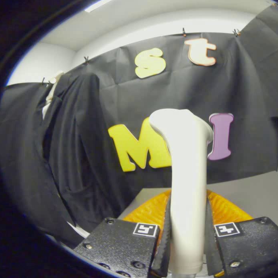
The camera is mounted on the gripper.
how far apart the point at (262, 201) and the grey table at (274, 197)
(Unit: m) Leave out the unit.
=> 0.040
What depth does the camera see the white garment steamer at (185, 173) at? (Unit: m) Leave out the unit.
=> 0.111
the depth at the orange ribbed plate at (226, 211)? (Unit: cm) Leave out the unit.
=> 7.1
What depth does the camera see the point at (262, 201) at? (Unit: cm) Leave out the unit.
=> 17.2
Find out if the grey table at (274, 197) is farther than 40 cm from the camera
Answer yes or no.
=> no
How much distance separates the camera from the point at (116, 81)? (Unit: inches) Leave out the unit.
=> 29.8
